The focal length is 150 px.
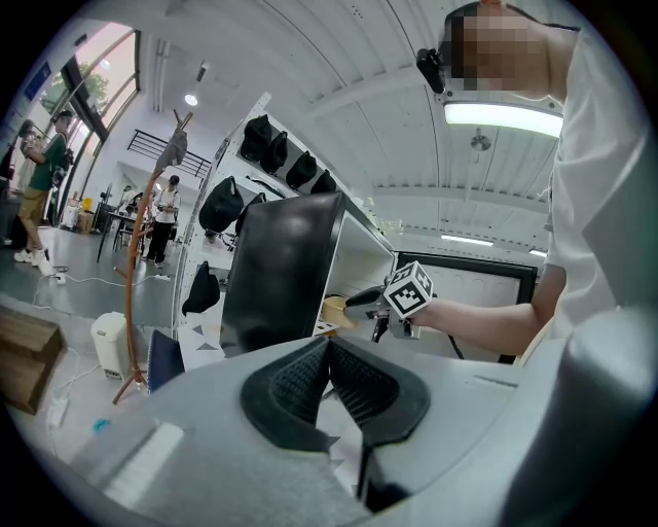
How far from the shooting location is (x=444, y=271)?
0.396 meters

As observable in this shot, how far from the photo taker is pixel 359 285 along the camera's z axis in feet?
1.963

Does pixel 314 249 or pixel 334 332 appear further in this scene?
pixel 334 332

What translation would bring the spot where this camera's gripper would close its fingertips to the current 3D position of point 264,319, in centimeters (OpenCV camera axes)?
(-13.7, 6.4, 17.7)

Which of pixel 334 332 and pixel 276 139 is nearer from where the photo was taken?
pixel 334 332

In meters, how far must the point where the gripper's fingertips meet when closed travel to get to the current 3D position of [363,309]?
0.237

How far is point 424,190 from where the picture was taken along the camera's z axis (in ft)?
8.016

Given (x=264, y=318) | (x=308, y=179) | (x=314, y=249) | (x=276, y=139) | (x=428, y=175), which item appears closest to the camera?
(x=314, y=249)

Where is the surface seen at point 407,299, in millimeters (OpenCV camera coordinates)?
(142, 69, 260)

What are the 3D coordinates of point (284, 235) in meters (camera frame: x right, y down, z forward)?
(-0.086, -0.050, 0.290)

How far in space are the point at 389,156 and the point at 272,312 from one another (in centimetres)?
265.1

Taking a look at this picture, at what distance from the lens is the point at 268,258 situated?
1.008 feet

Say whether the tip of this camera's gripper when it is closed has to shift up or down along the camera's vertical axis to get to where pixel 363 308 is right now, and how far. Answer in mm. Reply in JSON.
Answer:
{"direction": "down", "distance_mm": 51}

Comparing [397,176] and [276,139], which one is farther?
[397,176]

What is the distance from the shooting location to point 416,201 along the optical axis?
9.309ft

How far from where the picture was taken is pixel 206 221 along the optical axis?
1.829ft

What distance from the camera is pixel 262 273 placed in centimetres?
31.3

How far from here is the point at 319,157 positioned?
206.0 cm

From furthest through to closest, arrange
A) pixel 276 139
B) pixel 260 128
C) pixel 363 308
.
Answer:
pixel 276 139, pixel 260 128, pixel 363 308

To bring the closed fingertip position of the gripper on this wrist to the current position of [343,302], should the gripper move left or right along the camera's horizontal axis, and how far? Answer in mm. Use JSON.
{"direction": "right", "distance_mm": 45}

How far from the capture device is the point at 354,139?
6.145ft

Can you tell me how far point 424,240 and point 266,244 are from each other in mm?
4830

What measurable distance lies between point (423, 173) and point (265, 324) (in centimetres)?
291.5

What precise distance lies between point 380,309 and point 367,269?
0.293m

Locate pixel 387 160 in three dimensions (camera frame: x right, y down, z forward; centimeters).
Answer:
(91.4, -159.6, 211.7)

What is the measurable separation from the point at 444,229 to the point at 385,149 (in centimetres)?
299.5

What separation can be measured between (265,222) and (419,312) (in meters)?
0.383
